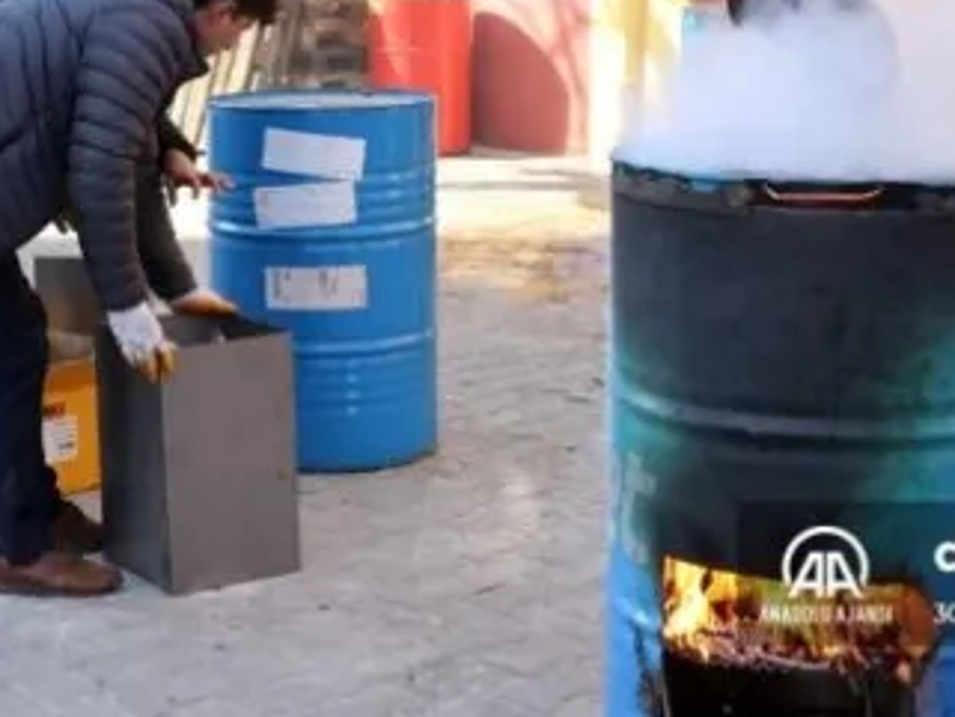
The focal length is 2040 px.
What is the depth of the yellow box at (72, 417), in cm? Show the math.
Endpoints: (68, 358), (75, 495)
Actual size ≈ 36.7 cm
Size in the image = √((75 - 68)² + (495 - 358)²) = 137 px
Depth = focal length · actual size / size in the image = 2040 · 36.7 / 137 = 546.5 cm
